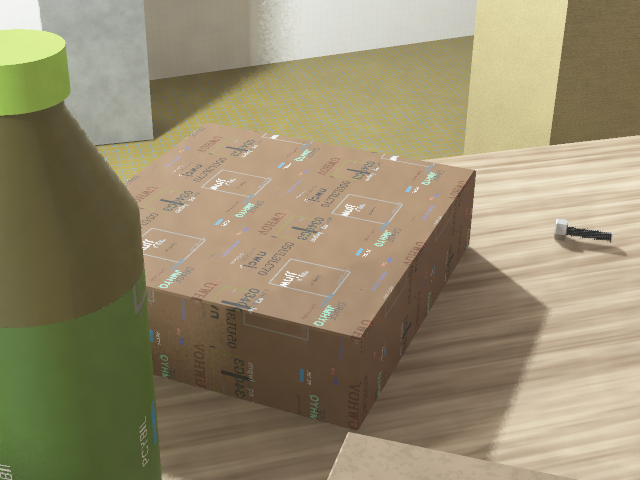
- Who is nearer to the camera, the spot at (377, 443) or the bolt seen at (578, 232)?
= spot at (377, 443)
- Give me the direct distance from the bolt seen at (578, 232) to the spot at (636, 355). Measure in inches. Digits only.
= 4
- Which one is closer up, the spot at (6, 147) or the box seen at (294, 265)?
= spot at (6, 147)
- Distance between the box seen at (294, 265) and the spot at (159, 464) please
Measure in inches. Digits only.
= 4
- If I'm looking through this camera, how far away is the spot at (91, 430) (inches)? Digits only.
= 11
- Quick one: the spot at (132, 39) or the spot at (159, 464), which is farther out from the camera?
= spot at (132, 39)
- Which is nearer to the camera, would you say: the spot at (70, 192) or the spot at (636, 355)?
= spot at (70, 192)
